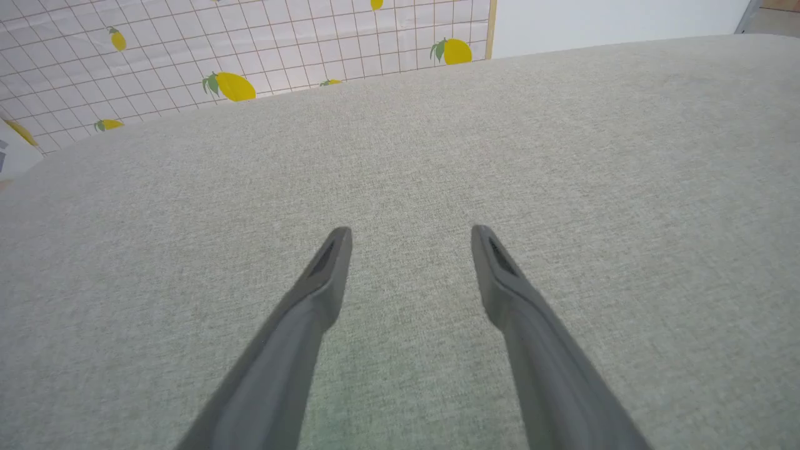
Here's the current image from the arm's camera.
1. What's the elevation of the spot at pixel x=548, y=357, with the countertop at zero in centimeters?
6.0 centimetres
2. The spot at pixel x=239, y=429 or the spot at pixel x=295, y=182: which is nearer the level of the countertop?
The spot at pixel x=295, y=182
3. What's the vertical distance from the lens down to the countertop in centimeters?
12.9 centimetres
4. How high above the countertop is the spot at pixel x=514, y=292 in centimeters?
5.4 centimetres
